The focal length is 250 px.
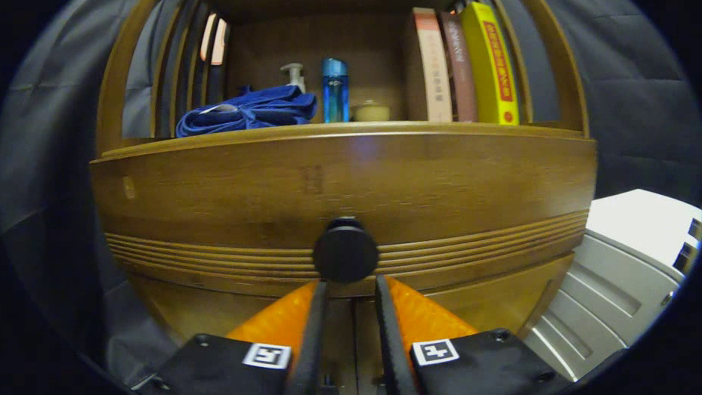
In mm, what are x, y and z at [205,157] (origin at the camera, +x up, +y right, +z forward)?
(34, -111, 163)

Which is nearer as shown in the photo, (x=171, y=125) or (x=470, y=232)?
(x=470, y=232)

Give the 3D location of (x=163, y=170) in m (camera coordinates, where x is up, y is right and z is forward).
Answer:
(0.024, -0.158, 0.164)

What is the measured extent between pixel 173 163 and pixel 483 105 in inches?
16.59

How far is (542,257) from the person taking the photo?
197 mm

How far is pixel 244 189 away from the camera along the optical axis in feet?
0.556

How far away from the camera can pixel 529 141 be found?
170 mm

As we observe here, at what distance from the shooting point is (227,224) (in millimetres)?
176

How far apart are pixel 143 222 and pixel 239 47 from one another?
0.535 metres

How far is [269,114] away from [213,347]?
0.901 feet

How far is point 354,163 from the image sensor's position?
16.8 cm

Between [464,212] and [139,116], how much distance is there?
45.4 cm

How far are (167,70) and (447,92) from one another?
18.07 inches

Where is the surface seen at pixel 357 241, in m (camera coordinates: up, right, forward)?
(-0.031, 0.004, 0.149)

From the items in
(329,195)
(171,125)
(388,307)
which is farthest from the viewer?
(171,125)

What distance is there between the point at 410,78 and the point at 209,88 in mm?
417

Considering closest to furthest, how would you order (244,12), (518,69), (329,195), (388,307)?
(388,307) < (329,195) < (518,69) < (244,12)

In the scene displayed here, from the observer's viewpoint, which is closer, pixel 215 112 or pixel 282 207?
pixel 282 207

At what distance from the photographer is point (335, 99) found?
44.9 centimetres

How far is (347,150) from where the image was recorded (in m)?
0.165

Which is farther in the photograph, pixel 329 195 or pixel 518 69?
pixel 518 69

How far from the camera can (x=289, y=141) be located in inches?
6.38

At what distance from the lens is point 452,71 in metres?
0.338
